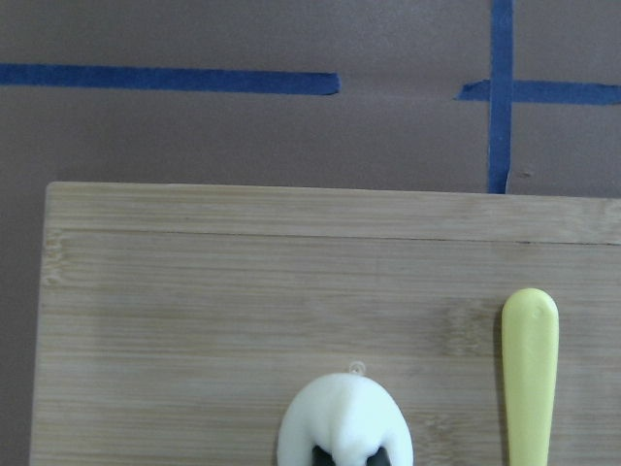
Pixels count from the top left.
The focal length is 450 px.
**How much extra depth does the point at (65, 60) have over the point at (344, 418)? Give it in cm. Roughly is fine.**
With the point at (344, 418) set to zero depth, the point at (65, 60) sits at 5 cm.

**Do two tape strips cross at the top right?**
yes, they do

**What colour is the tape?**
blue

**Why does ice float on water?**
Ice floats because it is less dense than liquid water.

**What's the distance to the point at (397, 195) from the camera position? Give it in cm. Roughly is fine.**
The range from the camera to the point at (397, 195) is 18 cm.

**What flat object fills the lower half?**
a wooden board

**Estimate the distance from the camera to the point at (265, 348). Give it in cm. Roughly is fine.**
The range from the camera to the point at (265, 348) is 18 cm.

